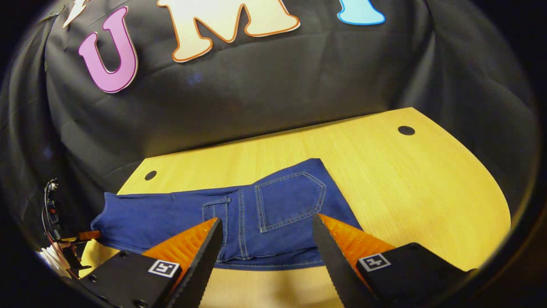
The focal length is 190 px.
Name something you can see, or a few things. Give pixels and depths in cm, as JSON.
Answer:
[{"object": "back pocket", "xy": [290, 201], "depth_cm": 30.8}, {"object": "jeans", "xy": [243, 218], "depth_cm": 30.9}, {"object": "tabletop", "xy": [413, 190], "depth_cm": 28.7}]

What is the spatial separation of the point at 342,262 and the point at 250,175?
39.9 cm

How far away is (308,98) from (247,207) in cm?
38.1

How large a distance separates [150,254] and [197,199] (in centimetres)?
33.7

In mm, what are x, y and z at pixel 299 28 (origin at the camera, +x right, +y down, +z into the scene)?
(73, -374, 369)

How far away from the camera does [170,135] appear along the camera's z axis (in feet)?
1.79

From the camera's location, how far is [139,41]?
1.010 ft

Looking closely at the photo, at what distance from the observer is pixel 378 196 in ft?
1.02

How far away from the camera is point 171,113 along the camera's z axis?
1.603 feet

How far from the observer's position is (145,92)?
1.375ft

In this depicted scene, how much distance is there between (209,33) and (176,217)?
52.6cm

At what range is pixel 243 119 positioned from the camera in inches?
21.15

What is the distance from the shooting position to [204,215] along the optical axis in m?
0.34

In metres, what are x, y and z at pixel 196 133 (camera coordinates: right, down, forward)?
(-0.253, -0.073, 0.556)

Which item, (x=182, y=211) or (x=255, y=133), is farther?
(x=255, y=133)

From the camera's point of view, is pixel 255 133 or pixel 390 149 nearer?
pixel 390 149

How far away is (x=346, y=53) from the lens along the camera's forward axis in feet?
1.36
